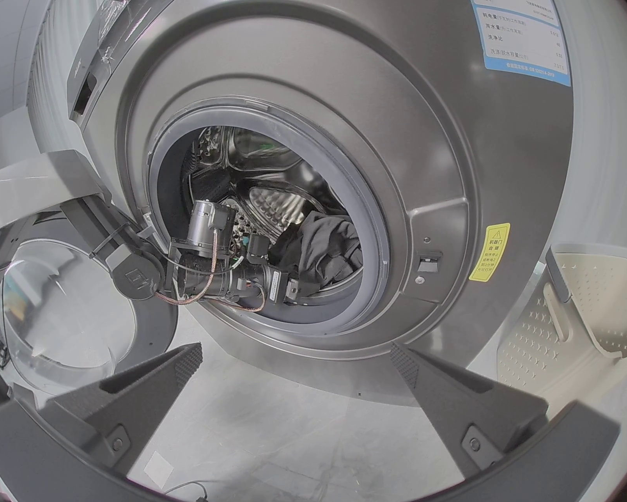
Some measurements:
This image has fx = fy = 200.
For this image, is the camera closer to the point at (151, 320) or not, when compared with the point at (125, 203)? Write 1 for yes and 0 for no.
0
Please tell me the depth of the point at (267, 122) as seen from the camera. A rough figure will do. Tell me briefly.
That's 0.12 m.
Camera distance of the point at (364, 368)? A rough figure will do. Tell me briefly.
Approximately 0.31 m.
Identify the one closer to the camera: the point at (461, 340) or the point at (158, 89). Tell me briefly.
The point at (158, 89).
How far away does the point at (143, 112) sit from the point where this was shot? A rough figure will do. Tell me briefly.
Estimated at 0.14 m.
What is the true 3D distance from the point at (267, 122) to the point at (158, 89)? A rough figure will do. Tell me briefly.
They're about 0.13 m apart.
